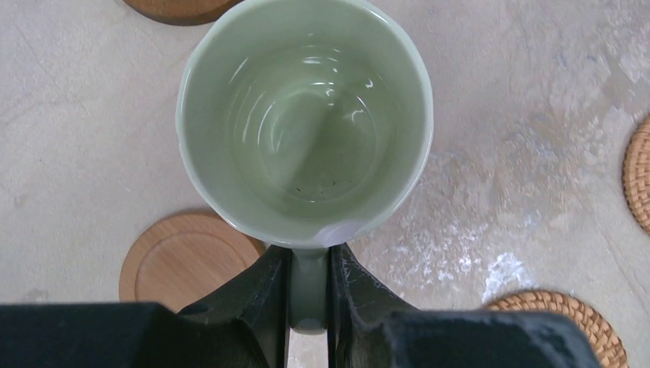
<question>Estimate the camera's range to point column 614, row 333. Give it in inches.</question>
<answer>7.5 inches.</answer>
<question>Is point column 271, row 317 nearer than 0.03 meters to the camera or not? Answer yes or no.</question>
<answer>No.</answer>
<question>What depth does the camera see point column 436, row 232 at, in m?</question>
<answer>0.197 meters.</answer>
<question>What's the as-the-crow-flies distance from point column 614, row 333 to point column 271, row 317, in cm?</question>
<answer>22.2 centimeters.</answer>
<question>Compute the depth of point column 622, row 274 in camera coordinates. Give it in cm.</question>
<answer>19.4 centimeters.</answer>
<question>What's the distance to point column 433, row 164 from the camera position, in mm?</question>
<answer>198 millimeters.</answer>
